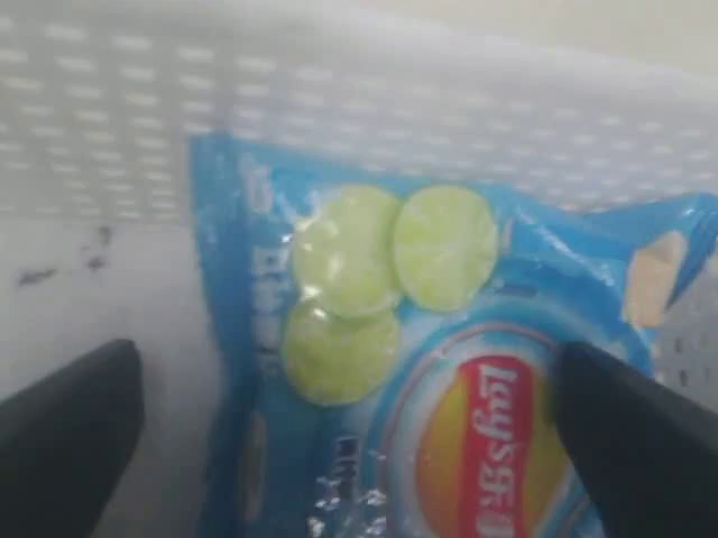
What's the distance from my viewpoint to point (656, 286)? 12.4 centimetres.
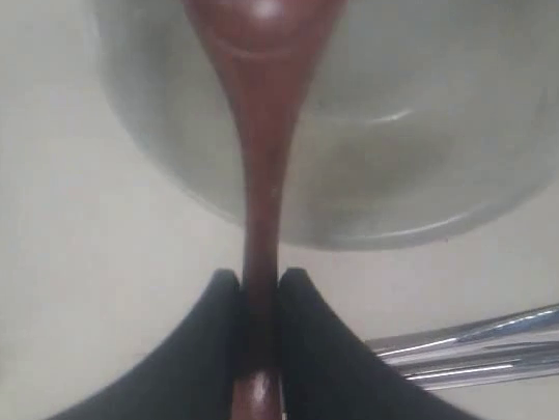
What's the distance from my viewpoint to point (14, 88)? 18.7 centimetres.
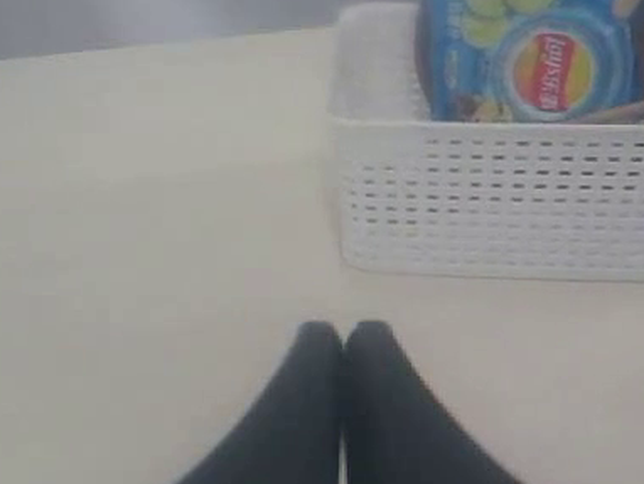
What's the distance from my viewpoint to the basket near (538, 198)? 37.9 centimetres.
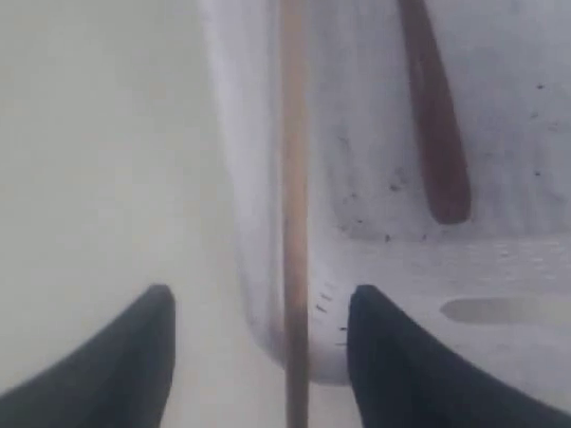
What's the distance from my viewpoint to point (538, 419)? 6.8 centimetres.
